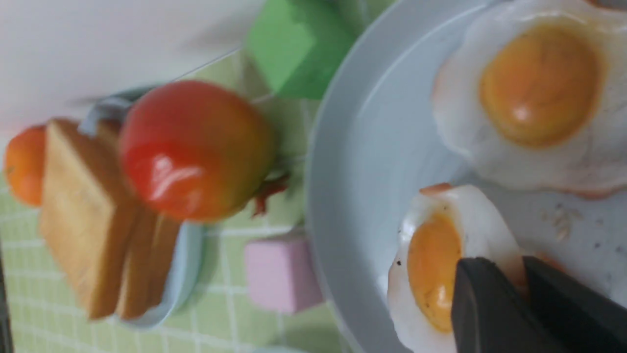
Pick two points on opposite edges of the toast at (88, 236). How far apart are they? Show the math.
True span ≈ 13.5 cm
Edges: (83, 306), (96, 136)
Span in the image = √((96 − 83)² + (306 − 136)²) = 170 px
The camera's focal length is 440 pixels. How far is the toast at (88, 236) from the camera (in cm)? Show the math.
Distance = focal length × true span / span in the image = 440 × 13.5 / 170 = 34.9 cm
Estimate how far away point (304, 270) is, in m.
0.229
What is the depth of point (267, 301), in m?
0.237
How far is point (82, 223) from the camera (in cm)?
33.2
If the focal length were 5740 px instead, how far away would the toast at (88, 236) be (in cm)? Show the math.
Distance = focal length × true span / span in the image = 5740 × 13.5 / 170 = 455.8 cm
